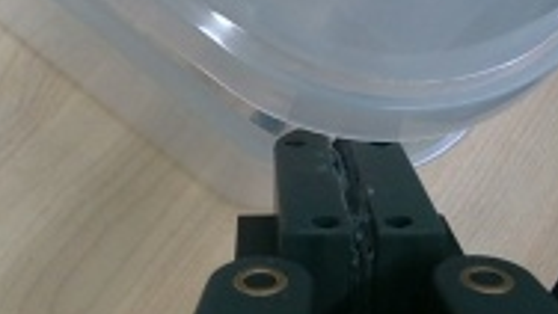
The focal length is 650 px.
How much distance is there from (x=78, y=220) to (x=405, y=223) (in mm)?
143

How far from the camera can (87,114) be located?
0.214 m

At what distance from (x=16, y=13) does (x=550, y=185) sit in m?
0.195

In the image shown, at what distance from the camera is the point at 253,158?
0.219 metres

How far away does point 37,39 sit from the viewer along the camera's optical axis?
0.215m

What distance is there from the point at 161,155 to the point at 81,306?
0.055m

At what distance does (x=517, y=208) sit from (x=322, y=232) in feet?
0.542

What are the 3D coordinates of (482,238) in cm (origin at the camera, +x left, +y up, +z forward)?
(-7.2, -2.9, 22.7)

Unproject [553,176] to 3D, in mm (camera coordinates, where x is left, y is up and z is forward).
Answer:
(-101, -7, 235)

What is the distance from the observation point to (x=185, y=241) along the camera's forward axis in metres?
0.211

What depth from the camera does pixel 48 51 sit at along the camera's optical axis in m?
0.215

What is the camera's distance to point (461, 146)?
0.231 m

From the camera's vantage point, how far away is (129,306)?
0.204 meters

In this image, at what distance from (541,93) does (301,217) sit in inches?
7.06

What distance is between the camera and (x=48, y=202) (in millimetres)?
207

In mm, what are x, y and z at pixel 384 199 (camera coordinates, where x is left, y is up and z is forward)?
(-16, -6, 95)

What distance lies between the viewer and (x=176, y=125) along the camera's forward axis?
217 millimetres

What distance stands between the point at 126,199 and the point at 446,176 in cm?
11.1
